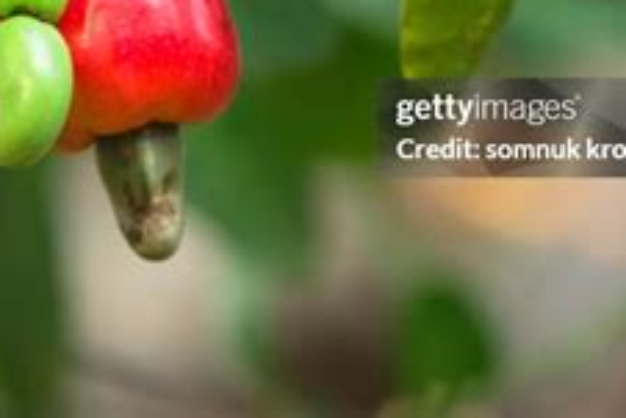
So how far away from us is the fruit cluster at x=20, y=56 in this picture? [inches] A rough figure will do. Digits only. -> 33
